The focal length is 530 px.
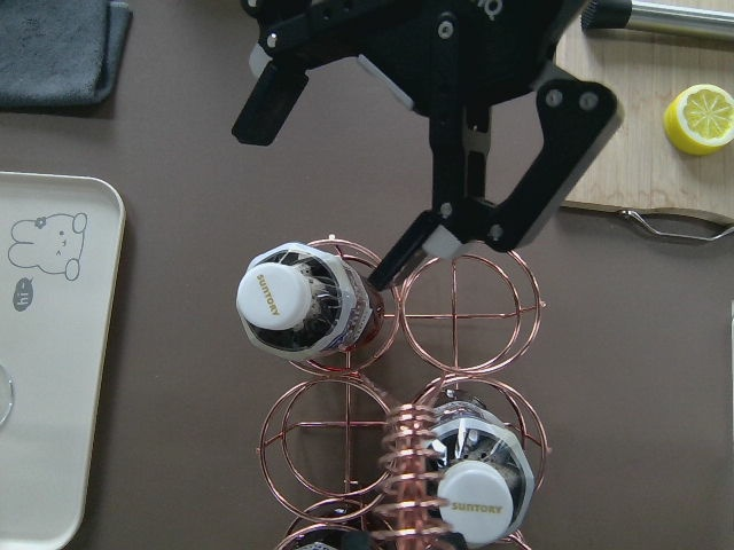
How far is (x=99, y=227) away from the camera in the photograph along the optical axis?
461mm

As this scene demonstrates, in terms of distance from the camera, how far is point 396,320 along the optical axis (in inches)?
17.31

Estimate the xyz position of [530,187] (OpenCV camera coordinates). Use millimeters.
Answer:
(54, -30, 179)

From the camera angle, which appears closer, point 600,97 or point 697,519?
point 600,97

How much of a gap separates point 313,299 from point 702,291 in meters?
0.39

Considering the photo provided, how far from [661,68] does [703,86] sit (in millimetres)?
43

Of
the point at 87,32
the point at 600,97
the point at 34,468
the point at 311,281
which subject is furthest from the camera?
the point at 87,32

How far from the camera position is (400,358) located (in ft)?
1.48

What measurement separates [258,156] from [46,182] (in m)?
0.18

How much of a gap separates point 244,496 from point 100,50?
410 mm

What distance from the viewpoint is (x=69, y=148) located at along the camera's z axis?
0.47 meters

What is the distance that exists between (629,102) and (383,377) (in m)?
0.33

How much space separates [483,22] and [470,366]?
323mm

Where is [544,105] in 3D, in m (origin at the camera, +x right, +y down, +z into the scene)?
(0.056, -0.055, 0.170)

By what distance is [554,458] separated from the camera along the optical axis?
442 mm

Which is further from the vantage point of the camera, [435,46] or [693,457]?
[693,457]

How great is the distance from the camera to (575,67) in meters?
0.49

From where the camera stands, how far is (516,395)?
0.45 metres

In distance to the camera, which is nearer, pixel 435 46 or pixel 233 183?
pixel 435 46

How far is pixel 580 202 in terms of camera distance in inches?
18.37

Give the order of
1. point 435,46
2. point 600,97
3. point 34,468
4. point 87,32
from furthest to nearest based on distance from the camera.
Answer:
1. point 87,32
2. point 34,468
3. point 435,46
4. point 600,97

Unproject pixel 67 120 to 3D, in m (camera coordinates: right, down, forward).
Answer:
(-0.270, -0.142, 0.479)

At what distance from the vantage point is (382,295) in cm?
45.8
